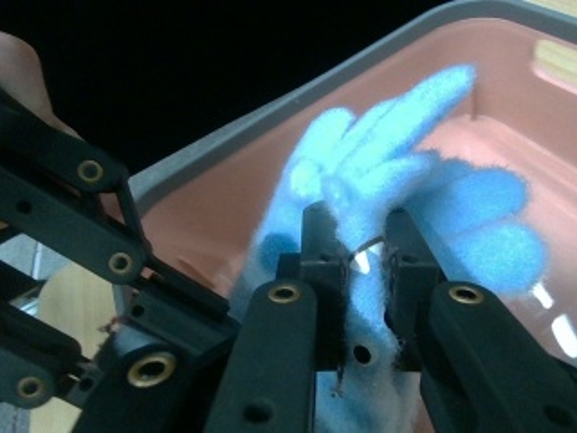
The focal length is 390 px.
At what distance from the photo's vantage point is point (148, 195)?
23.8 centimetres

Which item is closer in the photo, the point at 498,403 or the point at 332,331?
the point at 498,403

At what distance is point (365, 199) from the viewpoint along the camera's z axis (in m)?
0.090

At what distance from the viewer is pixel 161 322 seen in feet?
0.325

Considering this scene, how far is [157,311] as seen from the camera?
0.325 feet

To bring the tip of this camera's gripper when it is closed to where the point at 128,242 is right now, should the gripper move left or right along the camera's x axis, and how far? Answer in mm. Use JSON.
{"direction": "left", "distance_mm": 54}

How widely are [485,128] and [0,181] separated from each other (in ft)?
0.936

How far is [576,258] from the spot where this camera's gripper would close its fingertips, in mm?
170

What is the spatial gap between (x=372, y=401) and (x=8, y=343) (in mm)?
83

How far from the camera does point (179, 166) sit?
24.0 centimetres

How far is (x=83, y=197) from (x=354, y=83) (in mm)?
194

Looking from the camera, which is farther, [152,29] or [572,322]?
[152,29]

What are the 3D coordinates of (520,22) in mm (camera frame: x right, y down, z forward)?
(135, -113, 218)

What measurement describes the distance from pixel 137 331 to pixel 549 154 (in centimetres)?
26.1

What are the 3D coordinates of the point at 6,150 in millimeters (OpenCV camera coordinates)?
(-60, -14, 87)

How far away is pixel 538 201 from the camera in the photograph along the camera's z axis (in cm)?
23.0

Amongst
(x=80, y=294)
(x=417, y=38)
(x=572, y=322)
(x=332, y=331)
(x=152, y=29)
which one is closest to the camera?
(x=332, y=331)

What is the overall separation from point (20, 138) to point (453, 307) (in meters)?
0.091

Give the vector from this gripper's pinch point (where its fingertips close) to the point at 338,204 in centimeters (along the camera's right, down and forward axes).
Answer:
(-0.4, -0.9, -2.1)

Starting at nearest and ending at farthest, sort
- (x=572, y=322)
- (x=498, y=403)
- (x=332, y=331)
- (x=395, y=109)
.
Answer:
(x=498, y=403), (x=332, y=331), (x=395, y=109), (x=572, y=322)

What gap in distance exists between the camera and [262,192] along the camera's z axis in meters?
0.268

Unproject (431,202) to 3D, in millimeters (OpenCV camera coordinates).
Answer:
(37, -3, 98)

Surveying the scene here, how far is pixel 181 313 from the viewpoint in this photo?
10.2 centimetres

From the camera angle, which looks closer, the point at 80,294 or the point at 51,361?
the point at 51,361

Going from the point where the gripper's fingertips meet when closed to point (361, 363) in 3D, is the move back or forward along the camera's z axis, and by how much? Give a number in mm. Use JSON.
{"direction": "back", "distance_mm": 35}

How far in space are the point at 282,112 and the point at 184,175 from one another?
0.070m

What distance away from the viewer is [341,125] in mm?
103
